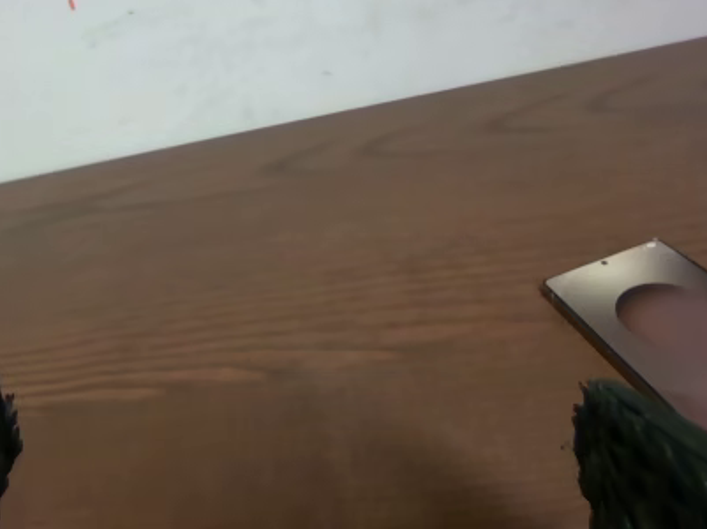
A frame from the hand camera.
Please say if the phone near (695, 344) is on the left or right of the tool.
right

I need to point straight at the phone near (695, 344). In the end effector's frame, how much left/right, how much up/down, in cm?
right: 19.6 and down: 10.3

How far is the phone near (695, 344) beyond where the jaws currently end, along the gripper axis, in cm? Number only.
14.4

